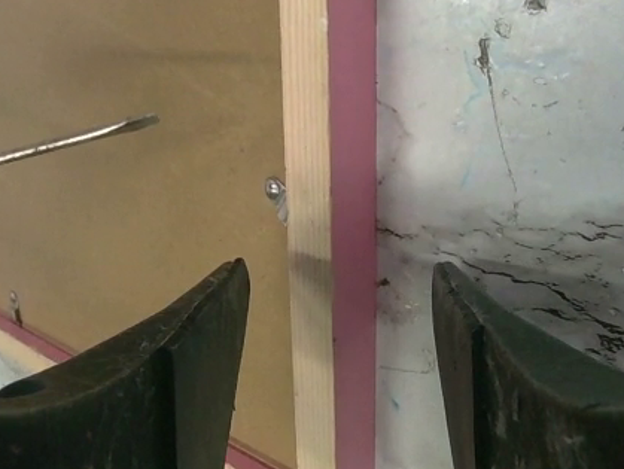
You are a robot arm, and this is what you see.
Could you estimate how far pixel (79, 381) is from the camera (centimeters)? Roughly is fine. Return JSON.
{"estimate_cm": 8}
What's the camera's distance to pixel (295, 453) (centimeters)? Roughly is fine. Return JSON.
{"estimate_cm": 20}
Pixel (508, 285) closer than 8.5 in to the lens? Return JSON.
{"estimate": true}
